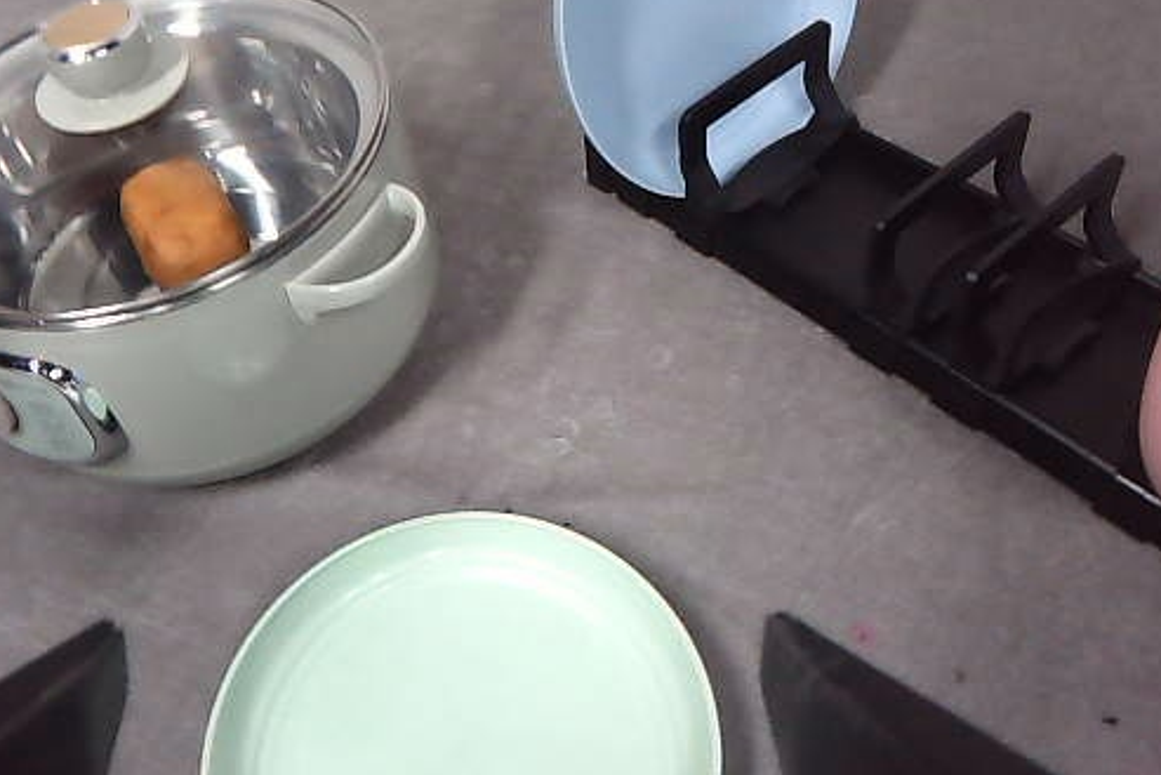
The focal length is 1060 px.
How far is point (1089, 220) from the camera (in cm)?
49.1
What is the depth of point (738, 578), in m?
0.46
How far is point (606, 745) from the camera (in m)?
0.42
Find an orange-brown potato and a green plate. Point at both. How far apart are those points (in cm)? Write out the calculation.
Orange-brown potato: pixel (184, 229), depth: about 51.6 cm
Green plate: pixel (462, 747), depth: about 42.7 cm
Offset in the image plane: about 25.8 cm
Depth offset = 51.6 - 42.7 = 8.9 cm
Total distance = sqrt(offset in the image plane^2 + depth offset^2) = sqrt(25.8^2 + 8.9^2) = 27.3 cm
